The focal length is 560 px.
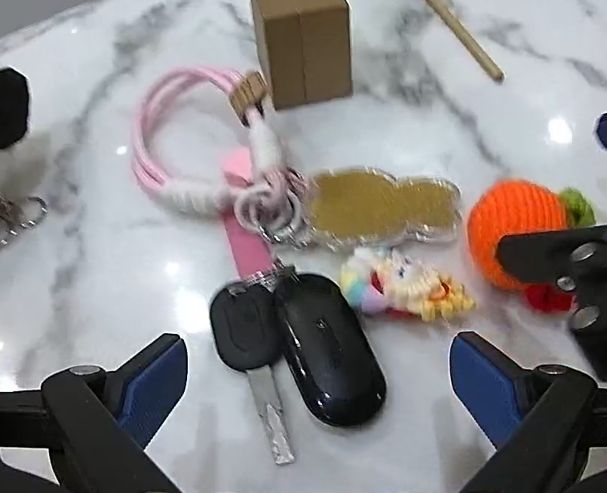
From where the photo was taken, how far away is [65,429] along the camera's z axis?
80 millimetres

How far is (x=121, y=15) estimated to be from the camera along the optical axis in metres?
0.380

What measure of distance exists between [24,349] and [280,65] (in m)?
0.183

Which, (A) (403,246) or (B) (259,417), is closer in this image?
(B) (259,417)

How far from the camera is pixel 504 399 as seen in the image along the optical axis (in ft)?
0.346

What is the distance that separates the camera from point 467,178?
0.260m

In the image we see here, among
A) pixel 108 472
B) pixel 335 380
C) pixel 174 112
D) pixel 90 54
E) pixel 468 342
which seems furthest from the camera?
pixel 90 54

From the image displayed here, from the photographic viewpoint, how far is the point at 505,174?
0.260 metres

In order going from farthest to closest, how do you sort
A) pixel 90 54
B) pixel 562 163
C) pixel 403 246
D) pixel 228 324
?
pixel 90 54 → pixel 562 163 → pixel 403 246 → pixel 228 324

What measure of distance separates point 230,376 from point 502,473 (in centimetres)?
15.2

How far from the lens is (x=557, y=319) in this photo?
0.211 m

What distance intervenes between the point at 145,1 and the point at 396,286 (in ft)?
1.033

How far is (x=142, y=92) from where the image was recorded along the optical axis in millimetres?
318

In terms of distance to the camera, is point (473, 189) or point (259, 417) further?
point (473, 189)

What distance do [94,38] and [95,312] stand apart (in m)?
0.230

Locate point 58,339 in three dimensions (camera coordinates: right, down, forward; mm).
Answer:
(-104, 41, 221)

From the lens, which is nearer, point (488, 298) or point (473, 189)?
point (488, 298)

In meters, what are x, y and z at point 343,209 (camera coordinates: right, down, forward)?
(0.017, -0.016, 0.239)

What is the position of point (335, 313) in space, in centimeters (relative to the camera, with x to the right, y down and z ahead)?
(1.1, 2.4, 20.5)

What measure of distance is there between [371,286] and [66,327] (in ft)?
0.424

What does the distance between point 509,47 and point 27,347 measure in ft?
1.049

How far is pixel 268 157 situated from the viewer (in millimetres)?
239

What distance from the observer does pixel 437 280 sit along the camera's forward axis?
0.676ft
